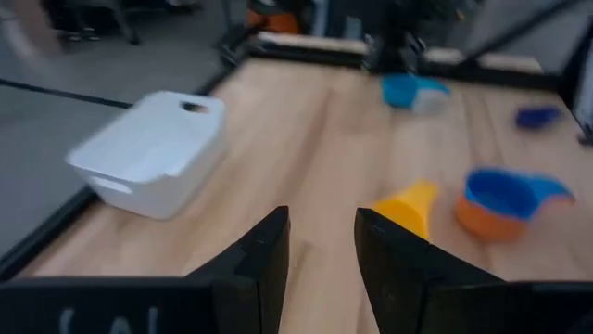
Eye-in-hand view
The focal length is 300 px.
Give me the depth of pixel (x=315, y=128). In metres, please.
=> 0.556 metres
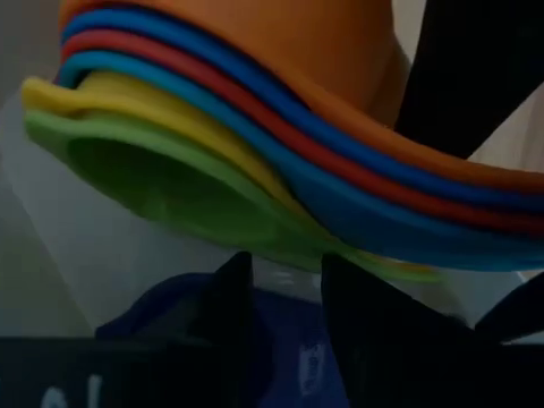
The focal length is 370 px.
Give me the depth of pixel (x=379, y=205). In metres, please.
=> 0.076 metres
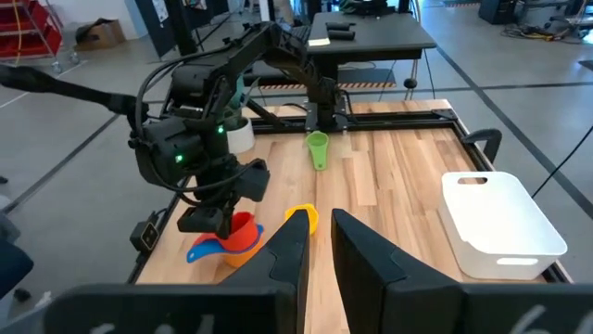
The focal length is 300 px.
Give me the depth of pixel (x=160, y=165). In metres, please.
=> 0.345 metres
